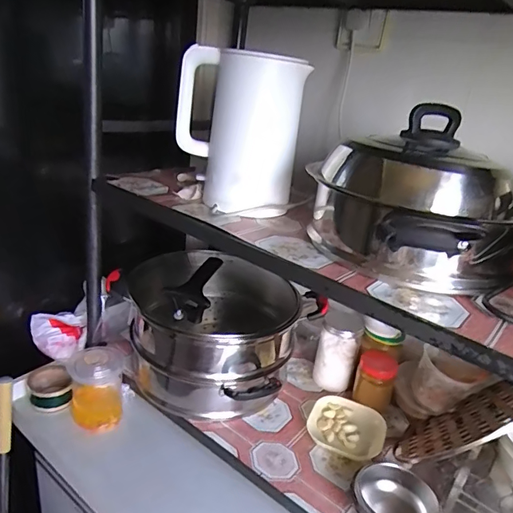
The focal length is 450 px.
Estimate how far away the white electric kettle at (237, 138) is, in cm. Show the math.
Opposite edges: (238, 49), (238, 212)
Actual size ≈ 26.9 cm
Size in pixels = 212 - 49 = 163 px
Depth = focal length · actual size / size in pixels = 450 · 26.9 / 163 = 74.3 cm
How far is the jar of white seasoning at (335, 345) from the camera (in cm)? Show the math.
Opposite edges: (347, 309), (328, 391)
Actual size ≈ 17.9 cm
Size in pixels = √((347 - 328)² + (391 - 309)²) = 84 px
Depth = focal length · actual size / size in pixels = 450 · 17.9 / 84 = 95.9 cm
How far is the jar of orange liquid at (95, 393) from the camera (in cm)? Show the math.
Opposite edges: (95, 346), (95, 431)
Actual size ≈ 16.7 cm
Size in pixels = 431 - 346 = 85 px
Depth = focal length · actual size / size in pixels = 450 · 16.7 / 85 = 88.4 cm
